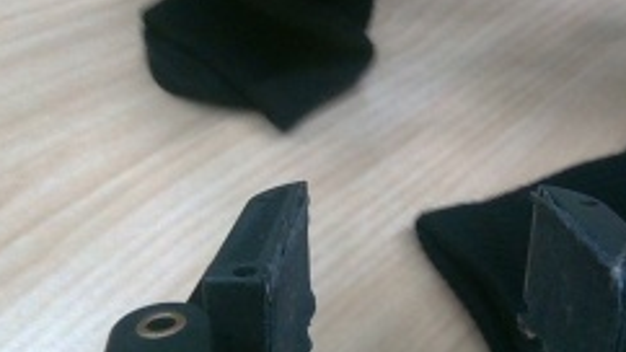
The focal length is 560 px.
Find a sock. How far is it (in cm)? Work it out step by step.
Pixel: (257, 42)
Edge pixels: (143, 15), (368, 15)
Span in the image = 368 - 143 = 225 px
Physical span ≈ 8.7 cm
Distance from the camera = focal length × physical span / span in the image = 560 × 8.7 / 225 = 21.7 cm
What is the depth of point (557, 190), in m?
0.103
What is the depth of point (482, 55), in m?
0.228
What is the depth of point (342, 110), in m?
0.201
